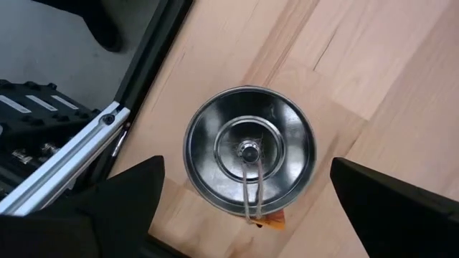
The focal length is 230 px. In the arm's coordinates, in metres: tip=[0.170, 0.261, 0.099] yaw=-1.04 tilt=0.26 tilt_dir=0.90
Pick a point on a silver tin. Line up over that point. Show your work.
Silver tin: at (249, 151)
Where the gripper would land: (251, 156)
Gap right in the picture: about -0.001 m
Gap up in the picture: about 0.003 m
Picture right, in the arm's axes = (cos(yaw), sin(yaw)) = (cos(-1.04), sin(-1.04)) = (0.506, -0.862)
Picture up, in the arm's axes = (-sin(yaw), cos(yaw)) = (0.862, 0.506)
Move = gap right * picture right + gap up * picture up = -0.001 * (0.506, -0.862) + 0.003 * (0.862, 0.506) = (0.002, 0.002) m
Goal = tip + move = (0.170, 0.261) + (0.002, 0.002) = (0.172, 0.263) m
Length of the move = sqrt(0.002^2 + 0.002^2) = 0.003 m
Lined up to begin with (within 0.02 m)? 0.003 < 0.02, so yes
